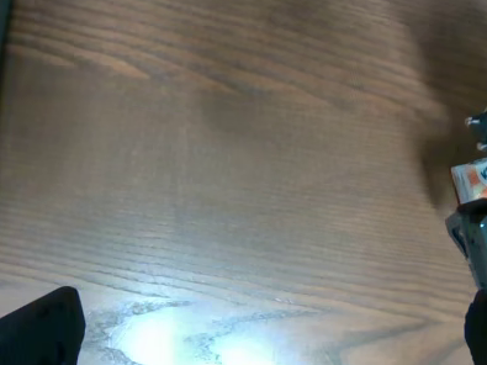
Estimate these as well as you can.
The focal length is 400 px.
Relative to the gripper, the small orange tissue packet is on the right.
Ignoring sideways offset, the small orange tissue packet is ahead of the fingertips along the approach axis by 236 mm.
